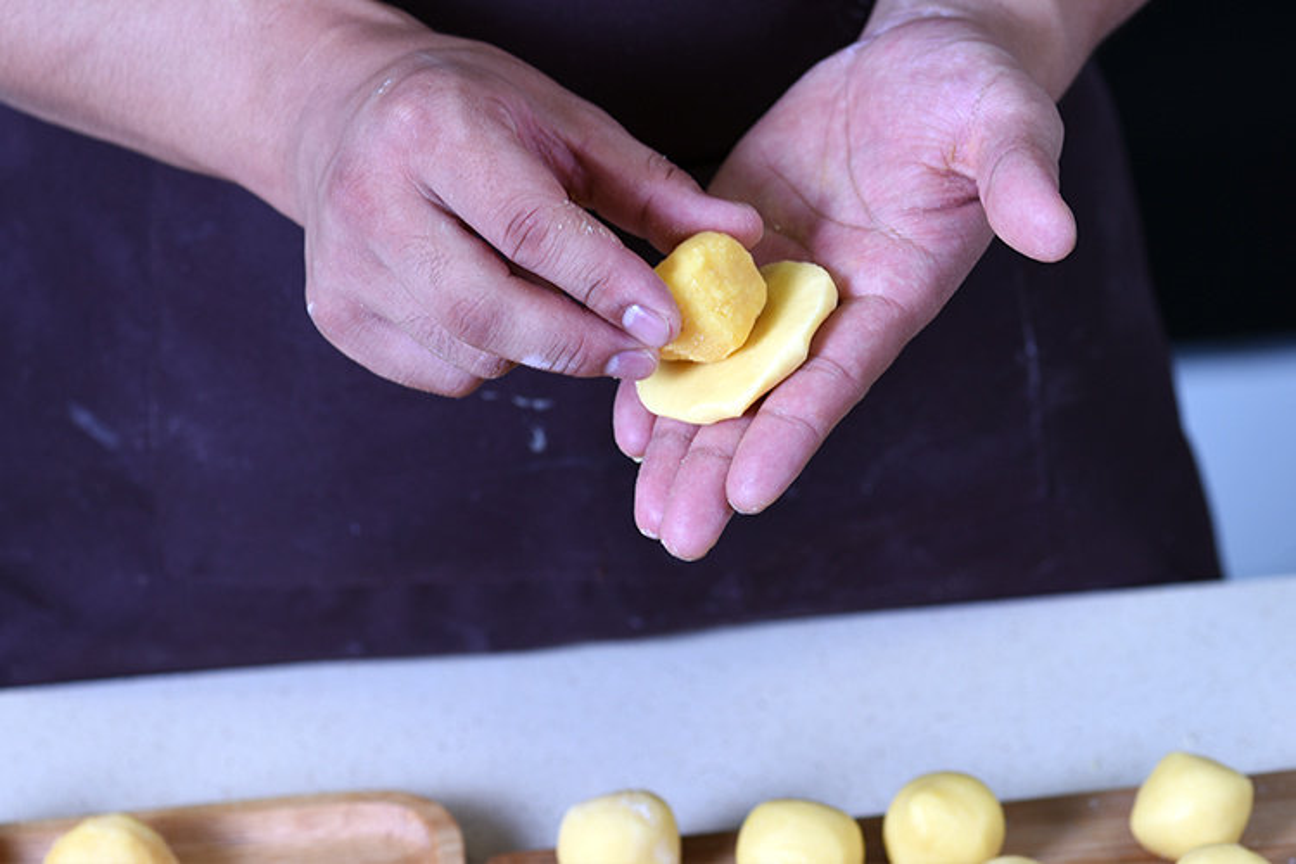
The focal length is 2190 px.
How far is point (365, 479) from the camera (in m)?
0.72
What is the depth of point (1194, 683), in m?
0.67
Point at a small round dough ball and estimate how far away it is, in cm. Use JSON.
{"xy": [712, 296], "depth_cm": 58.8}
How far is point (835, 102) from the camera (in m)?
0.64
